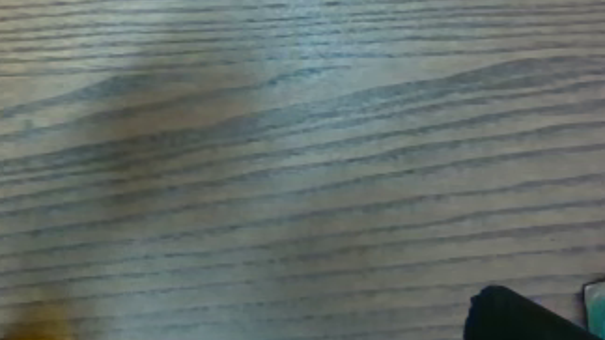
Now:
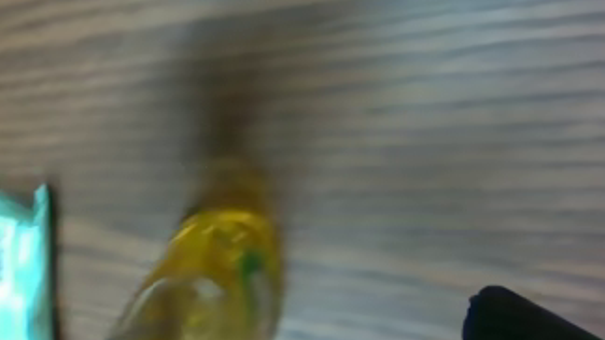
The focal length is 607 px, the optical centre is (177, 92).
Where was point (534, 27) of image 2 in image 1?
[288, 155]
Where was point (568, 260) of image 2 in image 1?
out of view
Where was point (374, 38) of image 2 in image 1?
[156, 171]
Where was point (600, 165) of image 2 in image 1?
[353, 272]
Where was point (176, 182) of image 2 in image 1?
out of view
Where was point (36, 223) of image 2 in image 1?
out of view
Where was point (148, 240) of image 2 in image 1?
out of view
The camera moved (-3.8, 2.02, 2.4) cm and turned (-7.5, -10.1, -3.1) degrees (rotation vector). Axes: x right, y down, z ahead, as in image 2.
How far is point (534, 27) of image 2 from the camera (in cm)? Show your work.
Same point in image 1: (288, 155)
Lens distortion: small
Corrected for the turn = (288, 155) rotated by (7.5, 10.1, 3.1) degrees = (401, 85)
Parallax in x = 401 - 534 = -133 px
Pixels from centre = 401 - 177 = 224 px
Depth = (focal length · move right - pixels from centre · move ahead) / parallax = (607 · (-3.8) - 224 · 2.4) / (-133) = (-2306.6 - 537.6) / (-133) = -2844.2 / (-133) = 21.4 cm
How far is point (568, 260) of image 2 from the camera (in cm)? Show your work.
Same point in image 1: out of view, so can't triangulate
Depth by eye ≈ 21.3 cm
